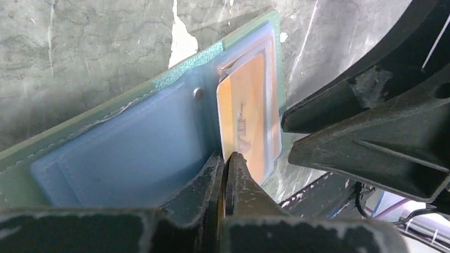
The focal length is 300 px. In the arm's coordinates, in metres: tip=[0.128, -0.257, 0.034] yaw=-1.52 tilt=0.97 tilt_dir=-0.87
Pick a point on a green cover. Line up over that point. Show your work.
Green cover: at (19, 189)
Spot straight below the gripper: (212, 148)
Error right in the picture ≈ -0.086 m
Error up in the picture ≈ 0.013 m (measured parallel to the ground, though from here the point appears below the landing spot)
Picture right, in the arm's axes = (cos(yaw), sin(yaw)) = (cos(-1.52), sin(-1.52)) = (0.051, -0.999)
Picture up, in the arm's axes = (-sin(yaw), cos(yaw)) = (0.999, 0.051)
Move = error right × picture right + error up × picture up = -0.086 × (0.051, -0.999) + 0.013 × (0.999, 0.051) = (0.009, 0.087) m
Goal = tip + move = (0.128, -0.257) + (0.009, 0.087) = (0.137, -0.170) m
Distance to move = √(0.009² + 0.087²) = 0.087 m
Lined up to begin with (within 0.02 m)? 0.087 ≥ 0.02, so no
